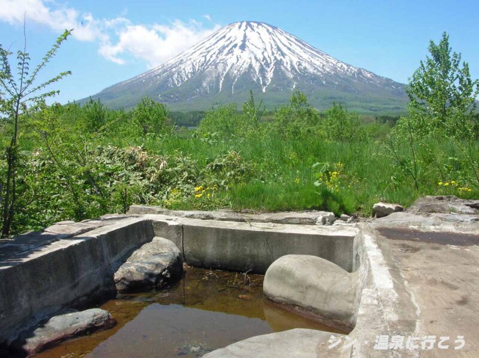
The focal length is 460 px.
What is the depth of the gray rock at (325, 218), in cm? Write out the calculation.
Edges: (316, 218), (336, 218)
Actual span ≈ 25.7 cm
Apparent span = 336 - 316 = 20 px
Distance from the camera = focal length · actual span / apparent span = 460 · 25.7 / 20 = 591.1 cm
